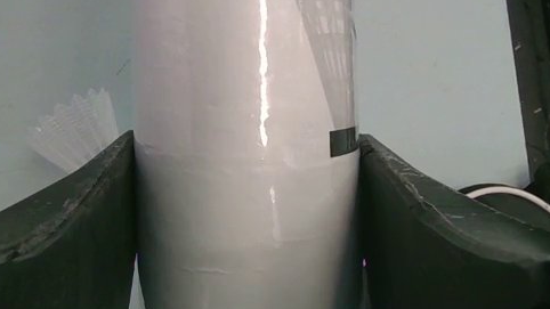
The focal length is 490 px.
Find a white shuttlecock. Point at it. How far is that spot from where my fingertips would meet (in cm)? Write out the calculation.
Where the fingertips would meet: at (251, 144), depth ≈ 14.9 cm
White shuttlecock: at (74, 135), depth ≈ 35.2 cm
Forward = object depth − fingertip depth = 35.2 − 14.9 = 20.3 cm
Right of the fingertips ≈ -12.9 cm
Down from the fingertips ≈ 1.7 cm
Distance = √(forward² + right² + down²) = √(20.3² + (-12.9)² + 1.7²) = 24.1 cm
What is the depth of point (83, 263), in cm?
9.2
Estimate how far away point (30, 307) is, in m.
0.07
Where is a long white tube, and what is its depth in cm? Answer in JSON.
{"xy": [245, 135], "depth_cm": 10.7}
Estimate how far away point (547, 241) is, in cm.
7.0
